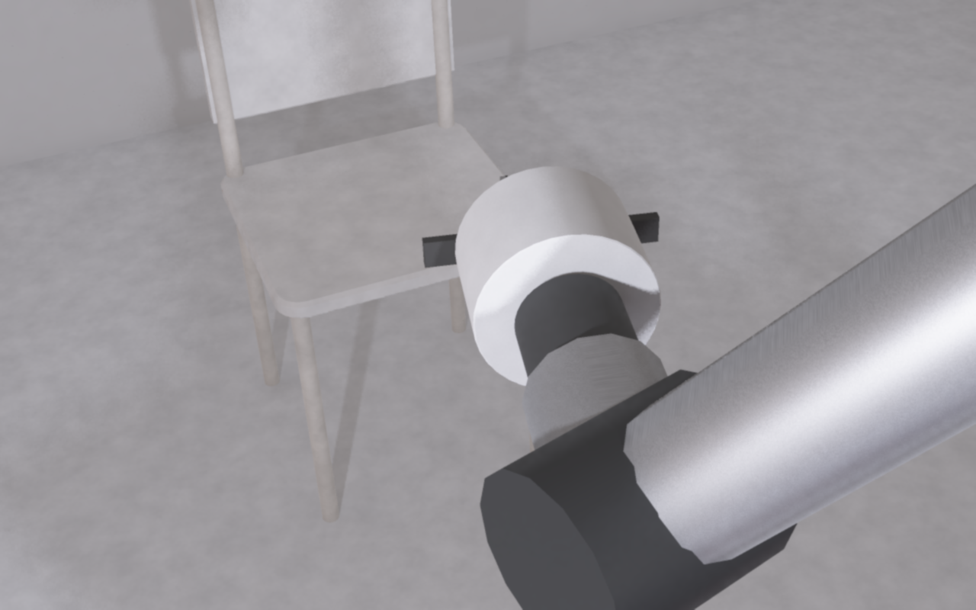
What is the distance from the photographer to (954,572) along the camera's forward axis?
203.9cm

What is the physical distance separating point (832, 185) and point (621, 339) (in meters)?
2.543

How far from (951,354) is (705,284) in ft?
7.583

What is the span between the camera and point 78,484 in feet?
7.416

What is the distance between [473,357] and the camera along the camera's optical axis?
2.498 m

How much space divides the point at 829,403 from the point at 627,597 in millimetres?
94

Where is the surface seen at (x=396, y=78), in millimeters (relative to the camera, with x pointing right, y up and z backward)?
(-155, 383, -2198)

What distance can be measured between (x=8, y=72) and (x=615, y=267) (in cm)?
275.6

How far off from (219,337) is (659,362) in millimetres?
2139

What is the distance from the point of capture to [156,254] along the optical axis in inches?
110.66

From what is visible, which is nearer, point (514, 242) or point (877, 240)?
point (514, 242)

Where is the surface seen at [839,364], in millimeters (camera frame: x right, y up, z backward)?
(105, -18, -388)

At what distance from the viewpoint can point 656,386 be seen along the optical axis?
1.584 feet

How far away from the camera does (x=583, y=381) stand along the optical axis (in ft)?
1.622

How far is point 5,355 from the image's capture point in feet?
8.369

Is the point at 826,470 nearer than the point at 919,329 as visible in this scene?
No

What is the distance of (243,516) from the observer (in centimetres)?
218.6

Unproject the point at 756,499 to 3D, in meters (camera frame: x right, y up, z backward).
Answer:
(0.086, -0.062, -0.417)

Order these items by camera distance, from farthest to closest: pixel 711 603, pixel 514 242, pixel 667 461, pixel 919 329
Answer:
pixel 711 603, pixel 514 242, pixel 667 461, pixel 919 329

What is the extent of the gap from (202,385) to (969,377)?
2.200 meters

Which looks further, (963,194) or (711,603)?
(711,603)

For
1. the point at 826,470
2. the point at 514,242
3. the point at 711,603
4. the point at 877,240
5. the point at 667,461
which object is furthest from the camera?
the point at 877,240

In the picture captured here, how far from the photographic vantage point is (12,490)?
2.254m
